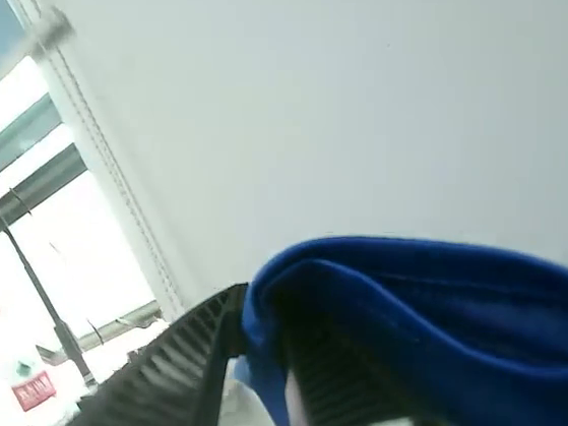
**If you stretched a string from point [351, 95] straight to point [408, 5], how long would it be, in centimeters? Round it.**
11 cm

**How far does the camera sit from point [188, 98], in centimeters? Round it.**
61 cm

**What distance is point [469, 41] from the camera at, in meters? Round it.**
0.48 m

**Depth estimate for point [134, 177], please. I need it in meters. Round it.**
0.67 m

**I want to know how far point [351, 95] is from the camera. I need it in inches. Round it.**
21 in

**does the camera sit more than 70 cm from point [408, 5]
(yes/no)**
No

